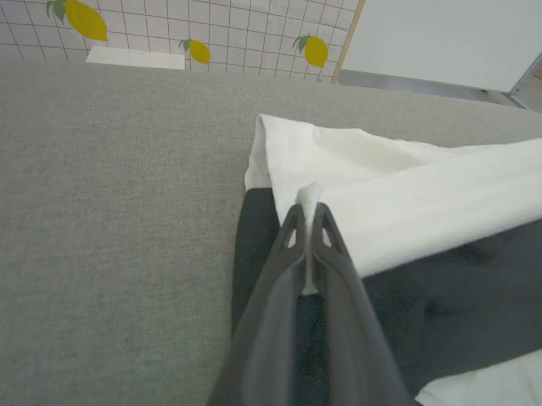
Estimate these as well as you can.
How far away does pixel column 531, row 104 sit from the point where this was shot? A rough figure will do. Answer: The camera is 159 cm from pixel column 531, row 104.
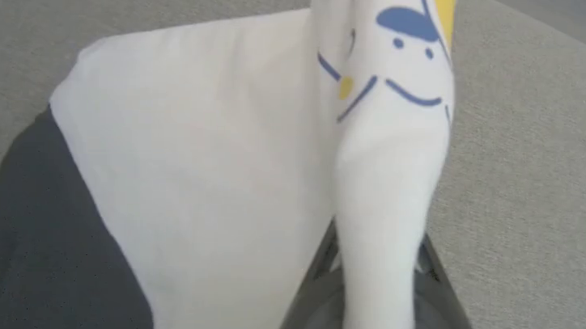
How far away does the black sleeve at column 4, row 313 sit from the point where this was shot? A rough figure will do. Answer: The camera is 16 cm from the black sleeve at column 4, row 313.
